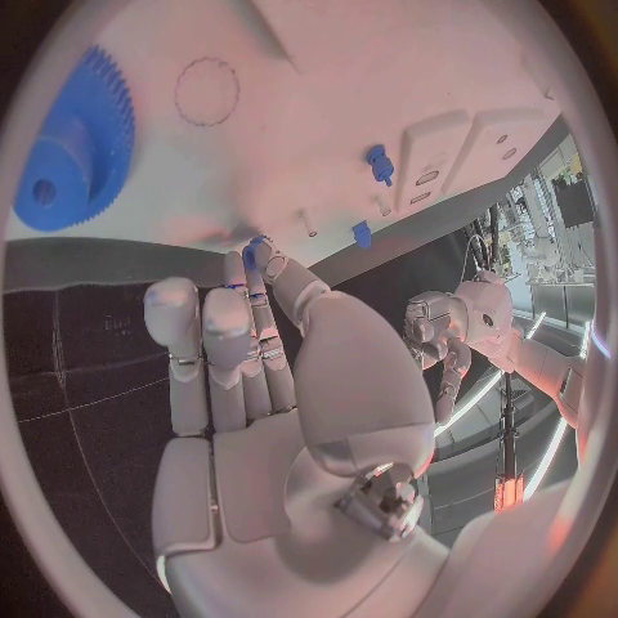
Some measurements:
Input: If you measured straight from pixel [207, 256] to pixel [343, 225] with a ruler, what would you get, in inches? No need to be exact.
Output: Straight line: 6in.
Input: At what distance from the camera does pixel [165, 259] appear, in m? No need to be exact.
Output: Around 0.12m.
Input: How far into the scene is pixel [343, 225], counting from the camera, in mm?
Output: The depth is 196mm.
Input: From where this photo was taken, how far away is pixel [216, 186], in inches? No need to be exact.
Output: Its depth is about 3in.
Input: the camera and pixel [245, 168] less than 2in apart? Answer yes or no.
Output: No
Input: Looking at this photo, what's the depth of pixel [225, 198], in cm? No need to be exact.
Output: Close to 9cm.
